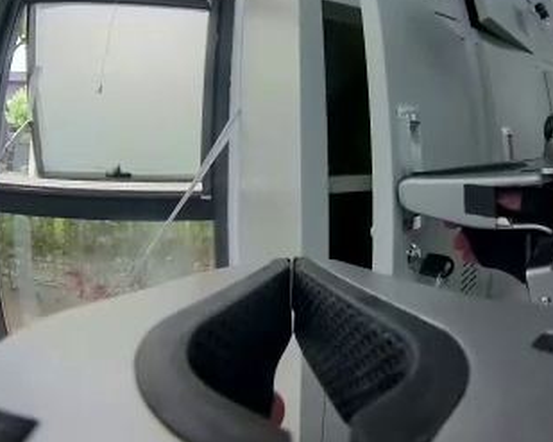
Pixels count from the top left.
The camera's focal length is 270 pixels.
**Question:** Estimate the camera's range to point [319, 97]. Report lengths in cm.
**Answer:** That's 26 cm.

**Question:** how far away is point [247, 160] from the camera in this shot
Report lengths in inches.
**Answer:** That's 21 in.

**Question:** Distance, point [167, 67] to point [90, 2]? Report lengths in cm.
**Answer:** 45 cm

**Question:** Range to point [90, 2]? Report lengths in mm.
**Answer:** Roughly 730 mm.

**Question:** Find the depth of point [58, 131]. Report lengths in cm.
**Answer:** Somewhere near 88 cm.

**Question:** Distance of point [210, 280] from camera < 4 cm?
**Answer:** no

